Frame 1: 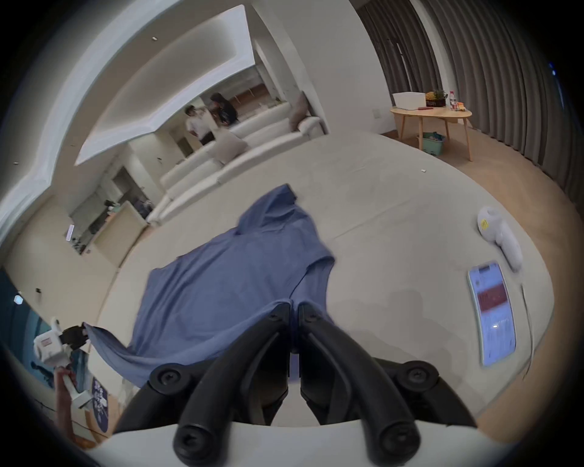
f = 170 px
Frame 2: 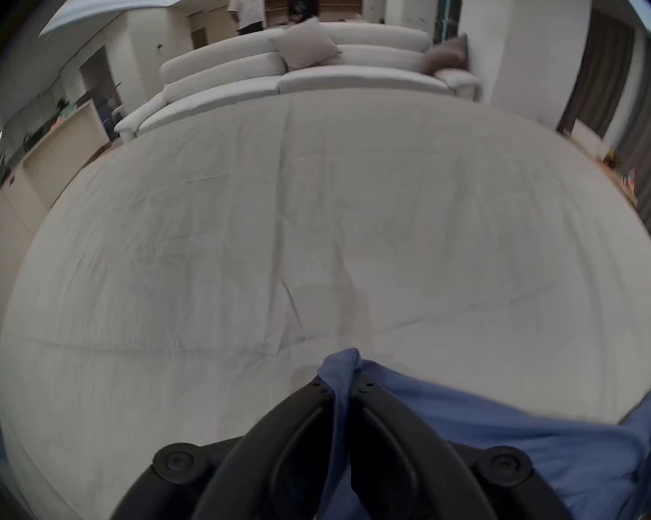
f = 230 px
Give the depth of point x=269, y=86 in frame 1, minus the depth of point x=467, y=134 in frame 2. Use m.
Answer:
3.72
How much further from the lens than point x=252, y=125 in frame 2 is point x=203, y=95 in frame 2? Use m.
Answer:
0.89
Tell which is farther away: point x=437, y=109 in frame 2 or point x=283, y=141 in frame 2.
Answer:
point x=437, y=109 in frame 2
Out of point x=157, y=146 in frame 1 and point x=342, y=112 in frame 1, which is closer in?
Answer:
point x=342, y=112 in frame 1
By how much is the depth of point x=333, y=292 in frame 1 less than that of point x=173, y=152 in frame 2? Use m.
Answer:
0.06
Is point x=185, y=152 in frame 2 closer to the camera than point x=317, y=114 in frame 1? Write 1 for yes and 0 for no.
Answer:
1
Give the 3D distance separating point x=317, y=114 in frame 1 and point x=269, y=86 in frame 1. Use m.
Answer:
4.16
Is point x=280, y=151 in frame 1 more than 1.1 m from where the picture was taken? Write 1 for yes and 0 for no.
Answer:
1
